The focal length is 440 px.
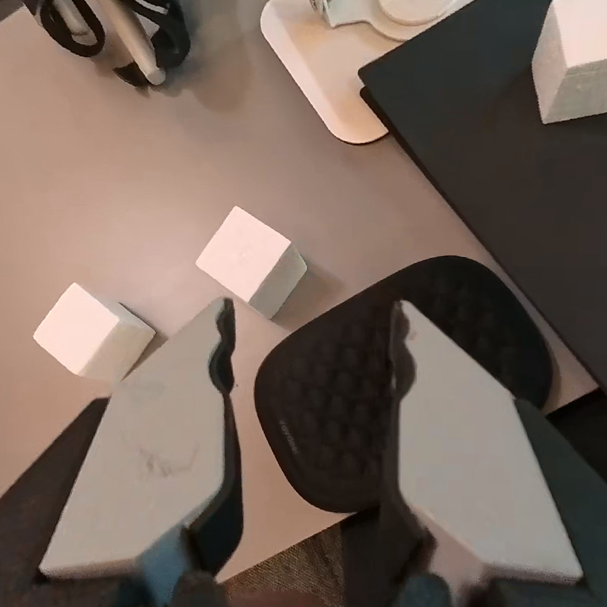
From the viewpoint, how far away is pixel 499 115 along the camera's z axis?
1.036 ft

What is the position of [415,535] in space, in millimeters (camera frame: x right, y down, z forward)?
(18, 37, 65)

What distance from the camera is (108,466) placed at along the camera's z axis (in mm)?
75

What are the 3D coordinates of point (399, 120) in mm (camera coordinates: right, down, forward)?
(70, -126, 328)

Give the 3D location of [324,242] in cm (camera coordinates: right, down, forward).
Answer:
(1.7, -4.2, 33.5)

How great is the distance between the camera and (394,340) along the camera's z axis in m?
0.121

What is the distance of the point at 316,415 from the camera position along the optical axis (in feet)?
0.928

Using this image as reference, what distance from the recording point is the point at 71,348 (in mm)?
305

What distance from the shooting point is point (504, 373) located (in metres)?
0.264

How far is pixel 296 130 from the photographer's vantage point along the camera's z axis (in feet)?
1.204

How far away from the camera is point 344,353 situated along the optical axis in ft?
0.954

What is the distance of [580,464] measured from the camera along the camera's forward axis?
7.4cm
